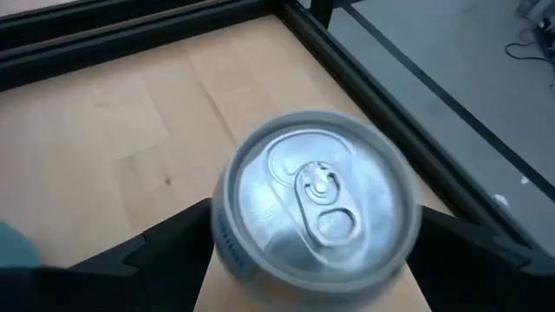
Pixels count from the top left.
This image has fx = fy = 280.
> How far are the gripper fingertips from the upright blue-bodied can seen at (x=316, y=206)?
32 millimeters
